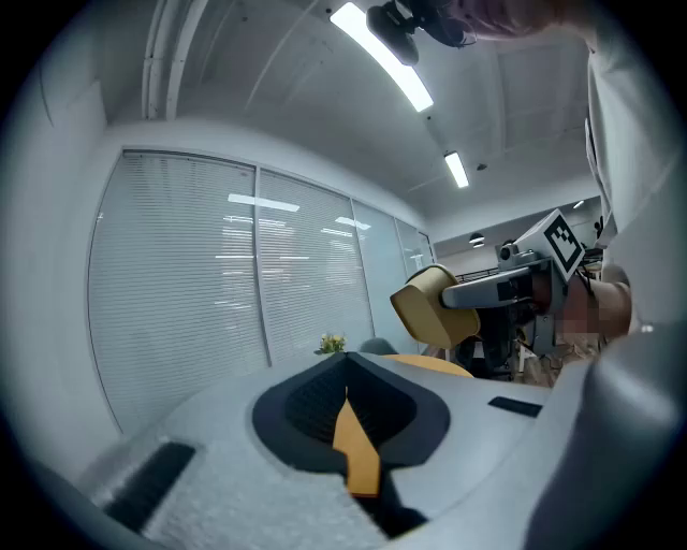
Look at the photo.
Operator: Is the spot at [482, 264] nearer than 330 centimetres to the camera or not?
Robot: no
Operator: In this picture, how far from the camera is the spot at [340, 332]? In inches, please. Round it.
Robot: 53 inches.
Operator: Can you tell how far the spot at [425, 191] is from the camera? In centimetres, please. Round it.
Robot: About 348 centimetres from the camera.
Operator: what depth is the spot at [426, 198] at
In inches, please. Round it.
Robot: Somewhere near 147 inches.
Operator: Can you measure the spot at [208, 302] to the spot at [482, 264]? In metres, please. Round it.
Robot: Somewhere around 7.43 metres.
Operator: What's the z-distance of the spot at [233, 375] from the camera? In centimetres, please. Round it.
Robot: 75 centimetres.
